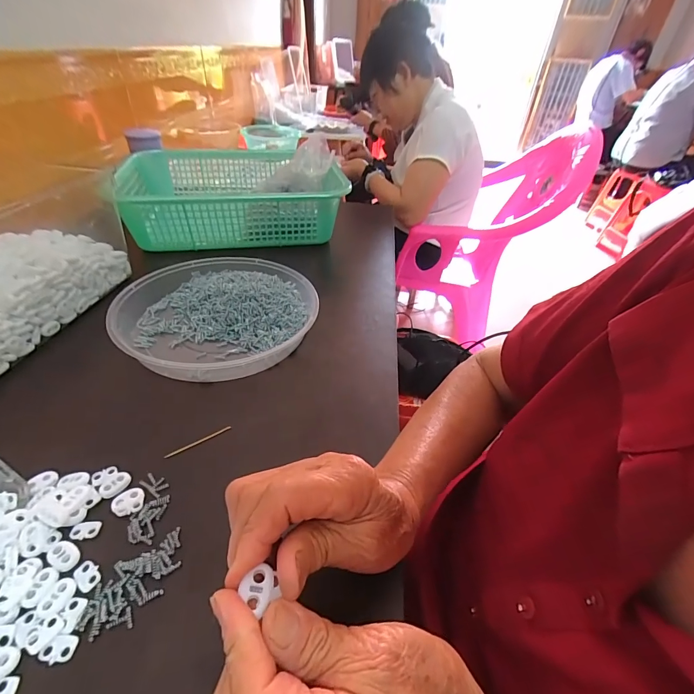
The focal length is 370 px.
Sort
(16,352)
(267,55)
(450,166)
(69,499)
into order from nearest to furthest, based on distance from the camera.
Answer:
(69,499) → (16,352) → (450,166) → (267,55)

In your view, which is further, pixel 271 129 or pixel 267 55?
pixel 267 55

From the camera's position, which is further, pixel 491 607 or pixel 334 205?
pixel 334 205

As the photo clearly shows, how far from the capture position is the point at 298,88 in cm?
230.7

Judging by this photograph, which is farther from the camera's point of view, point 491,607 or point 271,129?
point 271,129

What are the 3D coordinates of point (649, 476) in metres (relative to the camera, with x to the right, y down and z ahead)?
(0.134, 0.058, 0.163)

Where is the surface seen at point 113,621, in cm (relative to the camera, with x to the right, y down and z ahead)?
(-14.5, 17.0, 22.8)

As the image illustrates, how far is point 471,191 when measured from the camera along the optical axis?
118.1 cm

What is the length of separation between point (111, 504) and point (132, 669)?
10.8cm

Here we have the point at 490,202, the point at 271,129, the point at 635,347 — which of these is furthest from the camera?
the point at 271,129

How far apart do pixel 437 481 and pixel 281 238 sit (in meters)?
0.500

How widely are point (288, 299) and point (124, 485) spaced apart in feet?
0.908

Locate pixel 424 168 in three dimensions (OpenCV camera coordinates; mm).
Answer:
(223, -515, 1054)

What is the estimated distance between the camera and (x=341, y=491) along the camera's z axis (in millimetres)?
184

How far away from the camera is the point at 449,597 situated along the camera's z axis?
27.3 centimetres

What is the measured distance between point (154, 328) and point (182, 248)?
224 mm

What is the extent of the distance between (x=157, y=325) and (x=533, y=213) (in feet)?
3.406

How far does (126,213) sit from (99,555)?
47.0 centimetres

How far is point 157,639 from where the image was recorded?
0.224 metres

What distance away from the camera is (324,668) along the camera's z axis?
0.151 meters

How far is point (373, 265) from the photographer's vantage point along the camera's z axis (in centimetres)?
62.3

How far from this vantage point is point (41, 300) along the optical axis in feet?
1.362

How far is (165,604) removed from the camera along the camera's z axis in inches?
9.34
